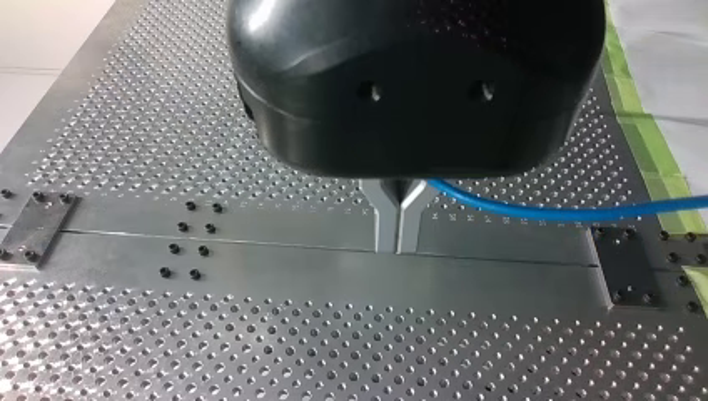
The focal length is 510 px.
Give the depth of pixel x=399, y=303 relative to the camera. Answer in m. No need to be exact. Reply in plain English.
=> The estimated depth of pixel x=399, y=303 from the camera is 0.50 m.
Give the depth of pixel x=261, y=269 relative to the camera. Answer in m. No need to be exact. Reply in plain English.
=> The estimated depth of pixel x=261, y=269 from the camera is 0.52 m.
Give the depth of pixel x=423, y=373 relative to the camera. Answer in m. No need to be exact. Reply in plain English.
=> The estimated depth of pixel x=423, y=373 from the camera is 0.45 m.
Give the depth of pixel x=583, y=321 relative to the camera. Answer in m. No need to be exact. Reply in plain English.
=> The estimated depth of pixel x=583, y=321 from the camera is 0.49 m.
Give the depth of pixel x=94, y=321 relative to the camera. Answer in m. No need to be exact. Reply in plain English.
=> The estimated depth of pixel x=94, y=321 from the camera is 0.48 m.
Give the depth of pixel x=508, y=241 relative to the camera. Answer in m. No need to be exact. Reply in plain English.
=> The estimated depth of pixel x=508, y=241 from the camera is 0.55 m.
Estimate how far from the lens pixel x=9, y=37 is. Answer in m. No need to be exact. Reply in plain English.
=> Measured from the camera, pixel x=9, y=37 is 1.71 m away.
